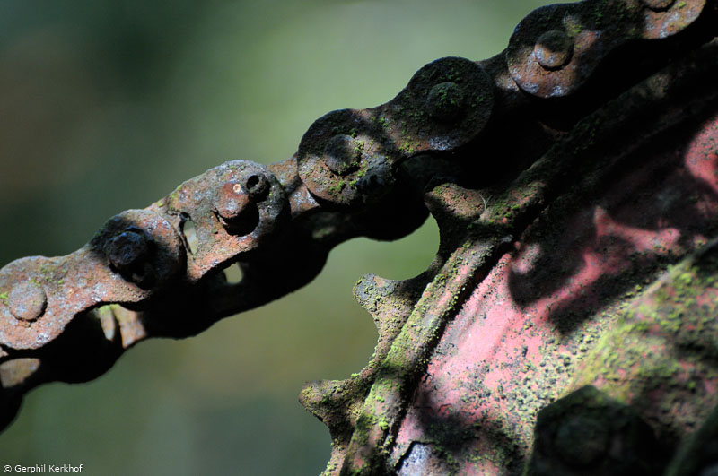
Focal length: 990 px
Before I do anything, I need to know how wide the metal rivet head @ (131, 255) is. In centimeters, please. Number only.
1.1
